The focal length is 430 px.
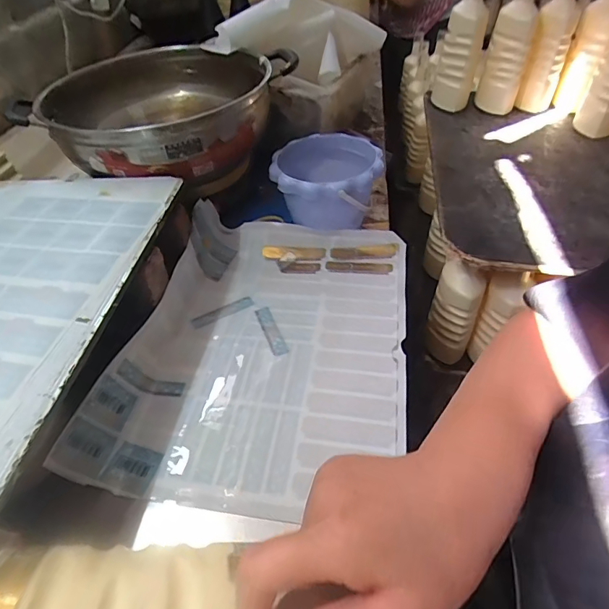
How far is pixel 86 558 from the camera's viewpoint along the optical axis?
234 mm

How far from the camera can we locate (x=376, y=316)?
1.773ft

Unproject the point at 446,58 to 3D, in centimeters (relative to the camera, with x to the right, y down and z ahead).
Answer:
(30.4, -52.6, 91.1)

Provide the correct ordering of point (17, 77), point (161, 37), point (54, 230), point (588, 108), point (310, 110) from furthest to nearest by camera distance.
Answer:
point (161, 37) > point (17, 77) > point (588, 108) > point (310, 110) > point (54, 230)

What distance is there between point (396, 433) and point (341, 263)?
0.882 ft

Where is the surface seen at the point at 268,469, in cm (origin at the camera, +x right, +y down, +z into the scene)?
(-3.5, 16.1, 41.4)

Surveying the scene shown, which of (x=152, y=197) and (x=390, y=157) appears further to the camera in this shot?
(x=390, y=157)

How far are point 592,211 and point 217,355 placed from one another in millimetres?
574

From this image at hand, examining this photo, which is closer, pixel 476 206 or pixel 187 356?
pixel 187 356

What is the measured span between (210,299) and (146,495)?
10.29 inches

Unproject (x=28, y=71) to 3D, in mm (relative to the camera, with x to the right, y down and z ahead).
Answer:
(-718, -607, 1109)

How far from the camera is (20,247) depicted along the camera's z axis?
1.564ft

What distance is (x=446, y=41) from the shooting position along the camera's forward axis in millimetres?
894

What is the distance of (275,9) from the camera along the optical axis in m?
0.661

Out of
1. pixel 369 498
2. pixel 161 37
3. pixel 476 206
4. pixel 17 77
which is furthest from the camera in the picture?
pixel 161 37

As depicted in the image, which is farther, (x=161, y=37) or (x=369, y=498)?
(x=161, y=37)

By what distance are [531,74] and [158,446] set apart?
0.988 metres

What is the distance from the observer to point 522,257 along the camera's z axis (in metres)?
0.564

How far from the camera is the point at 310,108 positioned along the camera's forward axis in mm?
732

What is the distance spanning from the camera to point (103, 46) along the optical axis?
1056mm

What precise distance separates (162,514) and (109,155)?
1.386ft

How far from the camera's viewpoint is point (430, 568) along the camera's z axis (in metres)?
0.190

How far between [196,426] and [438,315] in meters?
0.468
